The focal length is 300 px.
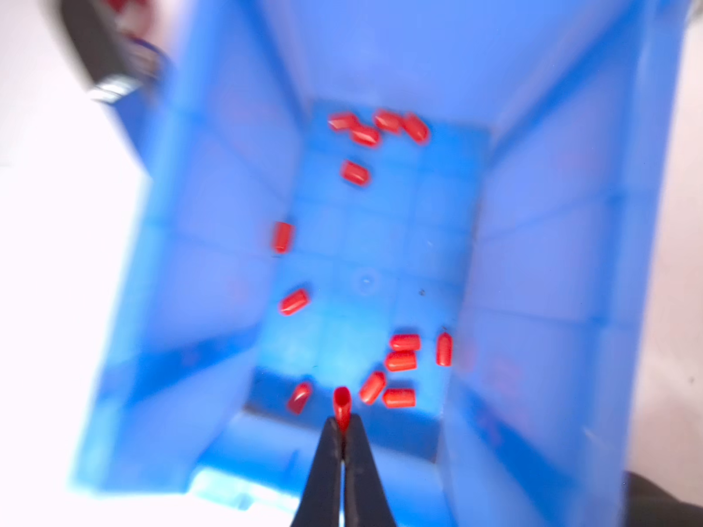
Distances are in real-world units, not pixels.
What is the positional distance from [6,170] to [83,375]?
16.4cm

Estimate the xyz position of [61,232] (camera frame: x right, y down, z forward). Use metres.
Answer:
(-0.219, -0.021, 0.218)

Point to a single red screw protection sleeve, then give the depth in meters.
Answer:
(342, 404), 0.097 meters

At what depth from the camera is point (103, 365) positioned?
0.093 meters

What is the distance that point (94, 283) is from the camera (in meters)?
0.213

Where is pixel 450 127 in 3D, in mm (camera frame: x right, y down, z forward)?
(68, -88, 205)

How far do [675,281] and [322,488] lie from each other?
247mm

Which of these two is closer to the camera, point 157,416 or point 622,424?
point 622,424

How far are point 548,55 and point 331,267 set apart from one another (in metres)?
0.154

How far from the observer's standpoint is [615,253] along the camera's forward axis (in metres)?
0.085

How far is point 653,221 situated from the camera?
0.270 ft

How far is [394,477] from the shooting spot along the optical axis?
0.166 meters

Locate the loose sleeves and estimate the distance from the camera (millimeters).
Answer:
(400, 360), 187 millimeters

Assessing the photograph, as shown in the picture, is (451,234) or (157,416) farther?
(451,234)

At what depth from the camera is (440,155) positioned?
0.204 m

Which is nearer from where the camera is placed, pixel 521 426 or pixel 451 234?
pixel 521 426

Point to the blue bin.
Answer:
(222, 205)

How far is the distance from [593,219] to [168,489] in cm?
19.0

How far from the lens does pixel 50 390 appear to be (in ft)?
0.684

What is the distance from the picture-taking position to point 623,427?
0.079 m
